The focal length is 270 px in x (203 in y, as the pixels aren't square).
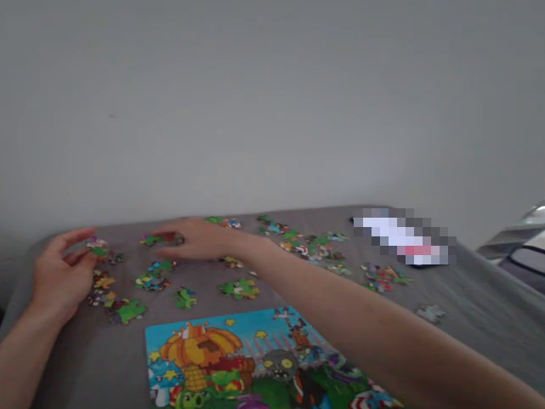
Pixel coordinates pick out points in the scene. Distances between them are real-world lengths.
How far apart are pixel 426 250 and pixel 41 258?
0.558m

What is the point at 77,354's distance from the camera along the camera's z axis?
0.692 ft

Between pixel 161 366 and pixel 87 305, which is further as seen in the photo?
pixel 87 305

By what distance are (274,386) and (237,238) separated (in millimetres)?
198

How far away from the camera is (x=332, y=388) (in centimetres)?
25.3

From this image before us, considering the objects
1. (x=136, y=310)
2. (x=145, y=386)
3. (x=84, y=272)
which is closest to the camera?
(x=145, y=386)

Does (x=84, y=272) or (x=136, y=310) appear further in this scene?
(x=136, y=310)

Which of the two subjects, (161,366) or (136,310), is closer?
(161,366)

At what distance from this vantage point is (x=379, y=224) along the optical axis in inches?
21.61

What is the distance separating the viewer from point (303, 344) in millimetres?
291

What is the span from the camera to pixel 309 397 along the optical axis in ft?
0.785

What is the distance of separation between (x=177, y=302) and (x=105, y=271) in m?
0.117

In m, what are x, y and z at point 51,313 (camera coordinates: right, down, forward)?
(-0.207, 0.137, 0.201)

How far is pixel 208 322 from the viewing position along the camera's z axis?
0.288 meters

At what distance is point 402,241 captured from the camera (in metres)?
0.522

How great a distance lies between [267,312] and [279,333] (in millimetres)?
35

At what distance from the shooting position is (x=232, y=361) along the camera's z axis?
0.251 metres

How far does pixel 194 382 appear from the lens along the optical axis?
0.220m

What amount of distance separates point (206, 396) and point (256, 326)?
0.108m

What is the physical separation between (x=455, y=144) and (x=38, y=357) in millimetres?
1097

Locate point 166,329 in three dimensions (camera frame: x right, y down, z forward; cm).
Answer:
(-11.5, 18.7, 26.6)

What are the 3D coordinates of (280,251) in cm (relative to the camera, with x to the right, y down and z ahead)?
(0.8, 6.3, 27.8)

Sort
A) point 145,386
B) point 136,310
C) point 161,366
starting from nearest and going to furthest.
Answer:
point 145,386
point 161,366
point 136,310
